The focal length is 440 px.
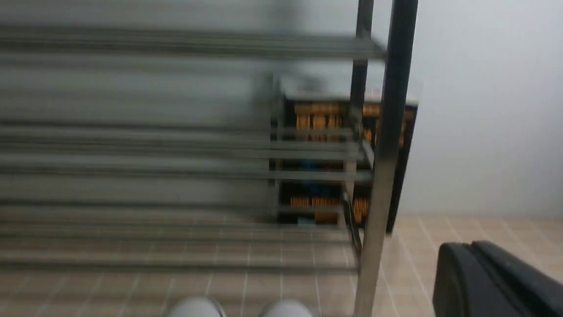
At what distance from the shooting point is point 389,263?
23.28 inches

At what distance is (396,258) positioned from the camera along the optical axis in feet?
1.965

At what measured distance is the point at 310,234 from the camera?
66.2cm

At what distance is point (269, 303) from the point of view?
1.690 feet

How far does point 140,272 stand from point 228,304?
142 millimetres

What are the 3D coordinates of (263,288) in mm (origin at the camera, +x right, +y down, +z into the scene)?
(-22, 159, 538)

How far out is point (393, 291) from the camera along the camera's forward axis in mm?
538

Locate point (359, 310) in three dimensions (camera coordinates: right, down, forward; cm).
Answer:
(8.6, 16.9, 49.1)

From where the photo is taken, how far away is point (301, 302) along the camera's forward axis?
0.509 m

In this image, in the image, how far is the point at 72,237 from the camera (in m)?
0.644

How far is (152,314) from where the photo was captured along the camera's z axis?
50.6cm

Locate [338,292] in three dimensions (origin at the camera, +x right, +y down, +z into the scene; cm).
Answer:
(6.9, 16.3, 53.4)

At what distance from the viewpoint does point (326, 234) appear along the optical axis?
2.188ft
